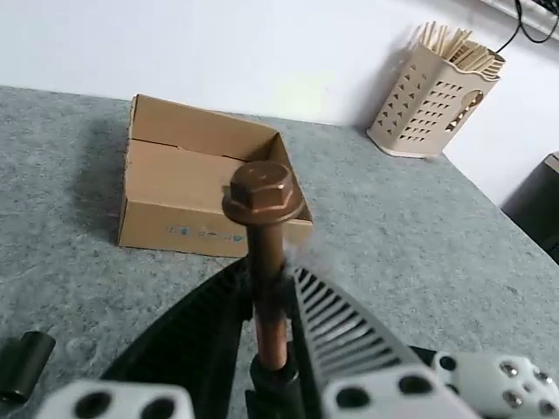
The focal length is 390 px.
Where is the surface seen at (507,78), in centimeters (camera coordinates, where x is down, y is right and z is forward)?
(-22.7, 39.8, 68.9)

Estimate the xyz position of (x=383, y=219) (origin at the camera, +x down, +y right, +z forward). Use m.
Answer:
(0.013, 0.126, 0.477)

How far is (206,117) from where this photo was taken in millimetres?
400

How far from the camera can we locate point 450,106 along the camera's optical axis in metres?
0.592

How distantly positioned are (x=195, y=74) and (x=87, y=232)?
24.9 cm

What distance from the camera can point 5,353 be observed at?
217mm

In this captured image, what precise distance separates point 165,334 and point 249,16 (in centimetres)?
43.0

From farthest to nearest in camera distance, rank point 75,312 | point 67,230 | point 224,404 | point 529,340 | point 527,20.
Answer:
point 527,20, point 529,340, point 67,230, point 75,312, point 224,404

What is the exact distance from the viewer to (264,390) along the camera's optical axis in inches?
5.16

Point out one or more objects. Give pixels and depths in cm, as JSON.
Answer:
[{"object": "sleeve", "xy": [22, 367], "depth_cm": 20.4}]

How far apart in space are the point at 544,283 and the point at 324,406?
1.816 ft

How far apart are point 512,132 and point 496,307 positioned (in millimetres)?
527

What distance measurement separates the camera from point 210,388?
0.081m

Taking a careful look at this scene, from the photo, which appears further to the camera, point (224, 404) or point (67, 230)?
point (67, 230)

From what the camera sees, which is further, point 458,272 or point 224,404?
point 458,272

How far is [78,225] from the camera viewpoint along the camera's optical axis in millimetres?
300

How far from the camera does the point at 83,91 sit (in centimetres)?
42.6

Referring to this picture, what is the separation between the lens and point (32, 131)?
357 millimetres
